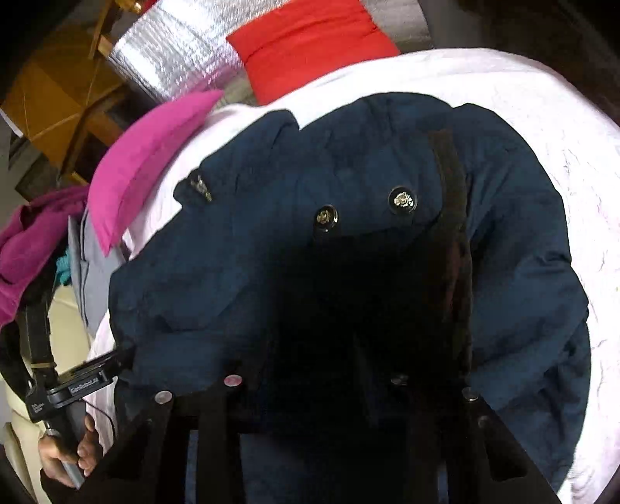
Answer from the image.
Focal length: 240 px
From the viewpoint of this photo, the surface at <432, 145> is 11.8 centimetres away.
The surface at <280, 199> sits 16.3 centimetres from the camera.
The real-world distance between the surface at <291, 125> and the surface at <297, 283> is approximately 17.1 centimetres.
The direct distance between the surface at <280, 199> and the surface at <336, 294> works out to 7.9 centimetres.
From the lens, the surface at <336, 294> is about 13.3 centimetres away.
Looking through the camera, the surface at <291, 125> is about 21.1 centimetres away.
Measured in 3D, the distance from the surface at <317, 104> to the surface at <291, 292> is 31.2 centimetres.
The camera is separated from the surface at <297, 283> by 14.3 centimetres.
